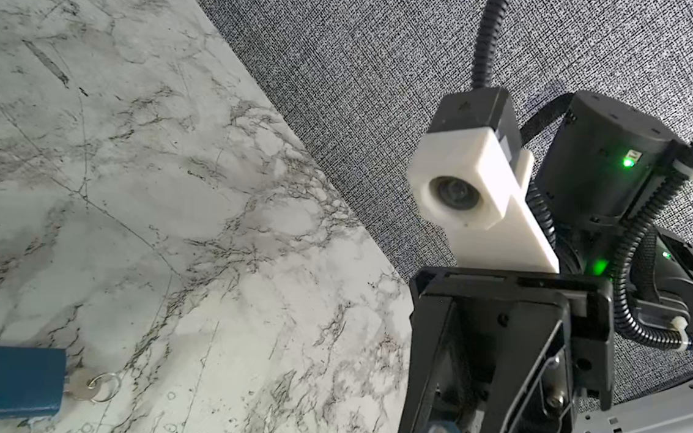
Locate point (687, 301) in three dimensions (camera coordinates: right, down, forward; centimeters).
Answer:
(22.1, 5.1, 22.5)

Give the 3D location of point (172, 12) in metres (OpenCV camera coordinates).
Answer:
(-0.222, -0.254, 0.629)

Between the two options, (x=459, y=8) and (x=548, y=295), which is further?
(x=459, y=8)

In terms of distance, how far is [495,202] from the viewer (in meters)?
0.141

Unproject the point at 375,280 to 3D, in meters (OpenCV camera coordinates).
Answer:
(0.048, 0.091, 0.616)

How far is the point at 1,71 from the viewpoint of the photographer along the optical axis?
0.401 metres

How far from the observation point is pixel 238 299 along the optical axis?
42.7cm

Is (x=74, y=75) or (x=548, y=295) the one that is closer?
(x=548, y=295)

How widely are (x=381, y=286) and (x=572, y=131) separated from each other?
0.443 m

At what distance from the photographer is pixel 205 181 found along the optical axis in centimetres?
48.9

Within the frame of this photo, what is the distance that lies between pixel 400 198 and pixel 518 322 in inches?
22.32

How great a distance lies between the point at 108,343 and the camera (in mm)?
330

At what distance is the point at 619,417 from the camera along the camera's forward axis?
14.52 inches

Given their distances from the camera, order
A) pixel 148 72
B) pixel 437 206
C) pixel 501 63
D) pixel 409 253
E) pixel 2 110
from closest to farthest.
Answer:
1. pixel 437 206
2. pixel 2 110
3. pixel 148 72
4. pixel 501 63
5. pixel 409 253

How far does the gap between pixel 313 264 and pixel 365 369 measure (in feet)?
0.454

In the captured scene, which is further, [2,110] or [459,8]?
[459,8]

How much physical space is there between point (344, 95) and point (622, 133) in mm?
562

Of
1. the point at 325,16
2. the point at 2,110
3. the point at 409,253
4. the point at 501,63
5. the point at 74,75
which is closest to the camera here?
the point at 2,110

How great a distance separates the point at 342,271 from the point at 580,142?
16.00 inches

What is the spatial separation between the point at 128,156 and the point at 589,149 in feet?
1.323

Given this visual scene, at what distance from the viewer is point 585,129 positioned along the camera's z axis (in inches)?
7.89

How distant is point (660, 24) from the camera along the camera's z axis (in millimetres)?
503

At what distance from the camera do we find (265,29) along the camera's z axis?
28.96 inches
